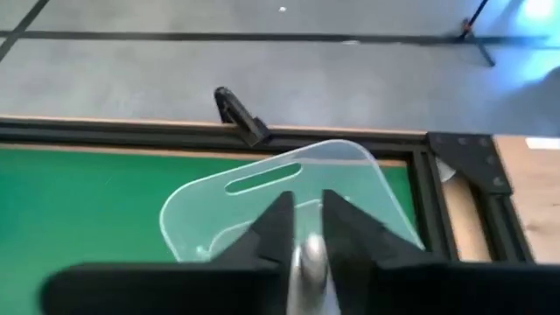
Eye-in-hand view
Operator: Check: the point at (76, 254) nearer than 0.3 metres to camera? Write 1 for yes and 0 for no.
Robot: 1
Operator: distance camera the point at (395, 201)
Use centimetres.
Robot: 16.8 centimetres
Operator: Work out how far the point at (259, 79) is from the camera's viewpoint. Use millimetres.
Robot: 1446 millimetres
